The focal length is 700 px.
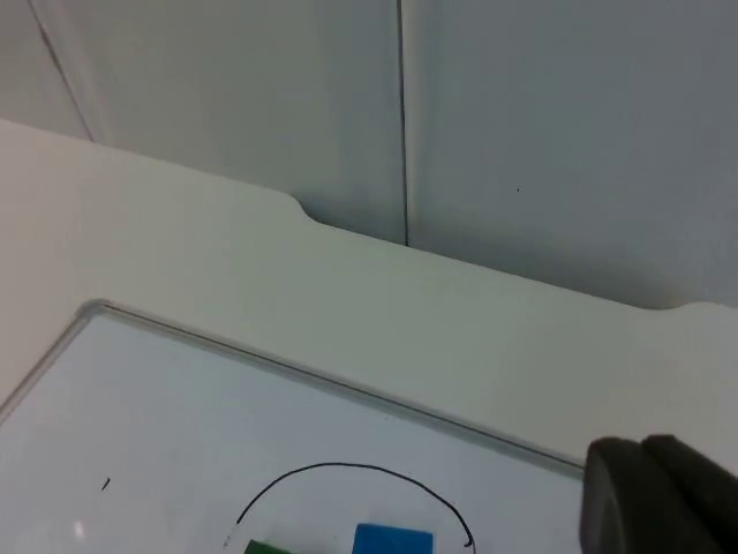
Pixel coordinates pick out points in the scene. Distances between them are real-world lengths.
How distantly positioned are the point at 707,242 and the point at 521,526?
279 millimetres

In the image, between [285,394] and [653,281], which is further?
[653,281]

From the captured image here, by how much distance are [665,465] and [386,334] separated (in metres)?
0.52

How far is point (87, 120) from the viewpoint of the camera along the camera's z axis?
2.644 ft

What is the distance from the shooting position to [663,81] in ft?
1.60

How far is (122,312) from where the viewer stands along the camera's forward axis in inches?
26.06

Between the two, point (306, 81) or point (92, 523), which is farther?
point (306, 81)

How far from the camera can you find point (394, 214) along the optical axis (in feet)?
2.34

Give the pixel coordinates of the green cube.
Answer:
(266,547)

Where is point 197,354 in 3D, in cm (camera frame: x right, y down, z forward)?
(-14.9, 5.1, 61.9)

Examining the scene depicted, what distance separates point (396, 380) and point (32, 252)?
0.40 m

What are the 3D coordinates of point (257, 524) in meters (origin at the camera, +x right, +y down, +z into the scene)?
(-0.080, 0.166, 0.516)

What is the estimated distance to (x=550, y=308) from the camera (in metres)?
0.63

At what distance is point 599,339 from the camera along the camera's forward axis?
609mm

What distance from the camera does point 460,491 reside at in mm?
522

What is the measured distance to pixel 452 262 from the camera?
26.69 inches

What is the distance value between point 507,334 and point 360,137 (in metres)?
0.23

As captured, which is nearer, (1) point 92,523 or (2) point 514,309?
(1) point 92,523
